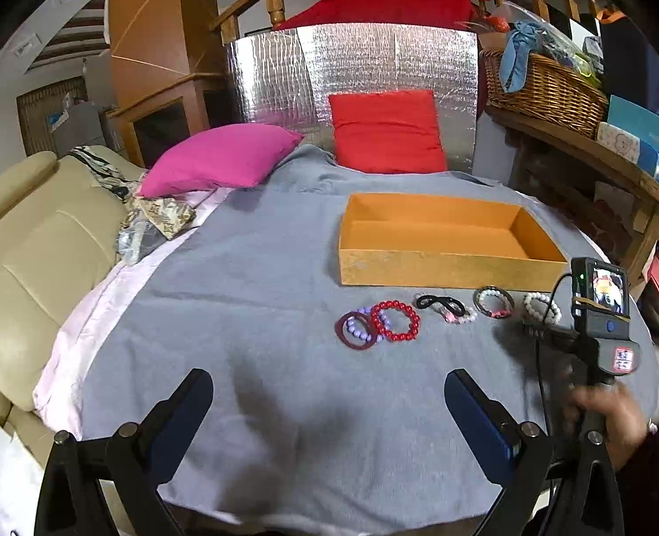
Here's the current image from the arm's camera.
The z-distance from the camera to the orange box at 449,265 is 351 millimeters.
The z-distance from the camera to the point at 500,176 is 1069 millimeters.
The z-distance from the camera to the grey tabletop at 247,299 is 402 millimeters.
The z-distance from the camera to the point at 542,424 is 201 millimeters.
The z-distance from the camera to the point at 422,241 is 475 millimeters.
